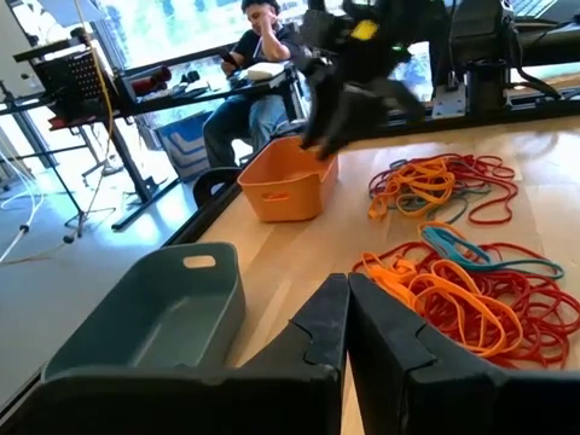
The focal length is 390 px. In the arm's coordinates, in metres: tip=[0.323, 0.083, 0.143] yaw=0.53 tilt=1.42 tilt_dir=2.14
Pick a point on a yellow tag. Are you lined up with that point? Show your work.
Yellow tag: pixel (366, 28)
Going straight down, the gripper lands: below the picture
Offset right in the picture: about 0.052 m
Offset up in the picture: about 0.331 m
Picture right, in the arm's axes = (cos(yaw), sin(yaw)) = (cos(0.53), sin(0.53)) = (0.863, 0.506)
Picture up, in the arm's axes = (-sin(yaw), cos(yaw)) = (-0.506, 0.863)
Move = offset right * picture right + offset up * picture up = 0.052 * (0.863, 0.506) + 0.331 * (-0.506, 0.863) = (-0.123, 0.312) m
Target = tip + move = (0.323, 0.083) + (-0.123, 0.312) = (0.200, 0.395) m
Distance to move = sqrt((-0.123)^2 + 0.312^2) = 0.335 m
Lined up (within 0.02 m)? 0.335 >= 0.02, so no
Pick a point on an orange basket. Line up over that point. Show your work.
Orange basket: pixel (286, 181)
Going straight down, the gripper lands: below the picture
Offset right in the picture: about -0.064 m
Offset up in the picture: about 0.326 m
Picture right, in the arm's axes = (cos(yaw), sin(yaw)) = (cos(0.53), sin(0.53)) = (0.863, 0.506)
Picture up, in the arm's axes = (-sin(yaw), cos(yaw)) = (-0.506, 0.863)
Move = offset right * picture right + offset up * picture up = -0.064 * (0.863, 0.506) + 0.326 * (-0.506, 0.863) = (-0.220, 0.249) m
Target = tip + move = (0.323, 0.083) + (-0.220, 0.249) = (0.103, 0.332) m
Distance to move = sqrt((-0.220)^2 + 0.249^2) = 0.332 m
Lined up already (within 0.02 m)? 0.332 >= 0.02, so no
